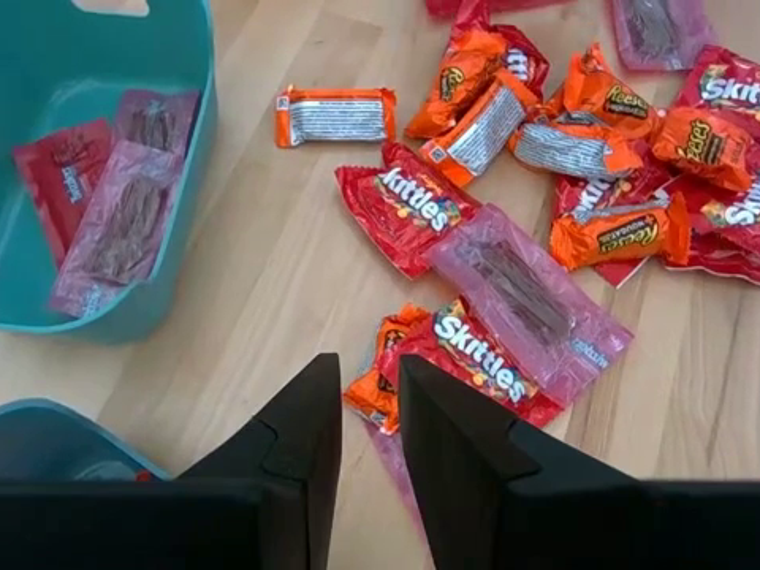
- Tell me the sideways offset of the dark teal bin at pixel x=27, y=70 relative to the end effector. (Unit: cm)
- Around 20.2 cm to the left.
- The orange candy at pixel x=626, y=231: left or right of the hand?
- It's right for the orange candy at pixel x=626, y=231.
- How much left-right adjustment before the fingers are lined up with the red packet at pixel x=62, y=163 in cm?
- Should be 17.7 cm to the left.
- sideways + vertical offset from gripper axis to the red pack at pixel x=738, y=87
(Unit: cm)
- It needs 24.8 cm to the right and 6.6 cm up.
